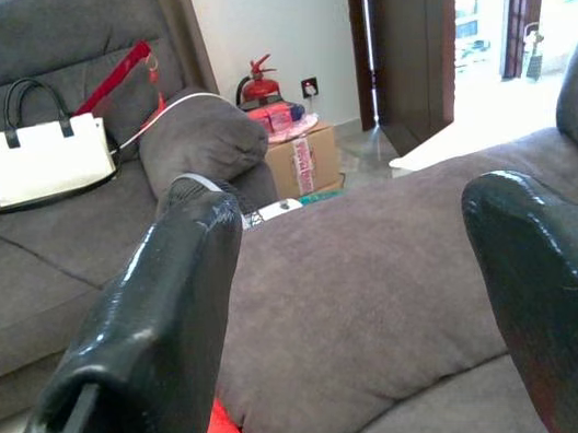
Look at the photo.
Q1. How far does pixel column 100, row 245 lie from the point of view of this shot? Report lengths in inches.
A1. 37.5 in

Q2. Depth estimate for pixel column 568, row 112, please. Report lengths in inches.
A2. 26.0 in

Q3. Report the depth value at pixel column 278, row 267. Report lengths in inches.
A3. 19.8 in

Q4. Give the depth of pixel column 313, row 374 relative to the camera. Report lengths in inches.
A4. 17.4 in

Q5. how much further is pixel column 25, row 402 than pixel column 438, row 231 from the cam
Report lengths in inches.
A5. 19.7 in

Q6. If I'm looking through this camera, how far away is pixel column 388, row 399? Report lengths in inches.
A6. 18.0 in

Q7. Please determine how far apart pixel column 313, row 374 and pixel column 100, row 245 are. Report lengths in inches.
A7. 26.7 in

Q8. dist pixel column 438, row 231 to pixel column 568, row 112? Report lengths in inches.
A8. 12.9 in

